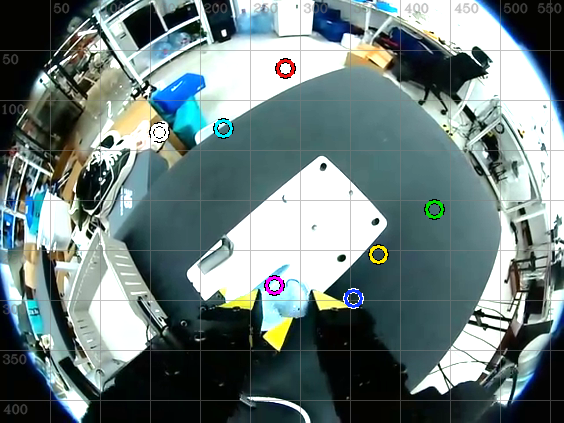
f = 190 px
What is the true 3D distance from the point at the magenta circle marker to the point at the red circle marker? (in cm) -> 197.0 centimeters
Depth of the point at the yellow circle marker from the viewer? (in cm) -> 27.1 centimeters
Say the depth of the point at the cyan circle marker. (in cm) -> 32.5 centimeters
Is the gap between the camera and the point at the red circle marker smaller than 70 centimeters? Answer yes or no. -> no
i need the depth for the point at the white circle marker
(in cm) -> 56.6 centimeters
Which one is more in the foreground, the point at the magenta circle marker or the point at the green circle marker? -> the point at the magenta circle marker
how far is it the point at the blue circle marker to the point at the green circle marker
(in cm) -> 23.9 centimeters
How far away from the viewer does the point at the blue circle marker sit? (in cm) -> 25.8 centimeters
